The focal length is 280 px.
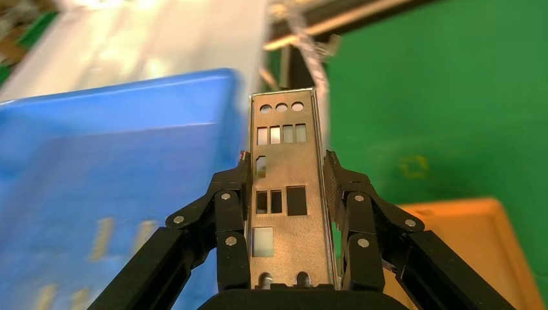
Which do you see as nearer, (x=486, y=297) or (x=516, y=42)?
(x=486, y=297)

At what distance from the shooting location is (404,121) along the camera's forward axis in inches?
21.10

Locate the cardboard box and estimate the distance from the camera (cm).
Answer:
(477,245), 38.7 cm

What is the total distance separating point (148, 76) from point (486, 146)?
0.55 meters

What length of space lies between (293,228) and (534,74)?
0.57 meters

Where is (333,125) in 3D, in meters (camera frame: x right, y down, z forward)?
(0.128, -0.071, 0.608)

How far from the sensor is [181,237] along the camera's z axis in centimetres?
10.1

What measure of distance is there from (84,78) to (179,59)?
206 millimetres

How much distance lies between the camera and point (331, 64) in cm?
70.4

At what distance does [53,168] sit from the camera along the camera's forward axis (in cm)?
37.5

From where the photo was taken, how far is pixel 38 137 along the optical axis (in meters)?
0.40

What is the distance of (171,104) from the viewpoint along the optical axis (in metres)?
0.33

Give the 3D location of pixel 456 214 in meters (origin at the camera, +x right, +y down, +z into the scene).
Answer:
(0.272, 0.084, 0.417)

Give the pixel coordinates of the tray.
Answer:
(116,162)

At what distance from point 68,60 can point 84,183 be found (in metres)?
0.37

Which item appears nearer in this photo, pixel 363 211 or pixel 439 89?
pixel 363 211

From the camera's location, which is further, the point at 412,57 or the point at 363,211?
the point at 412,57

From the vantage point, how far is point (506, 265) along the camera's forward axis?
1.191 ft

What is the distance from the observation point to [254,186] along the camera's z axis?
160 mm
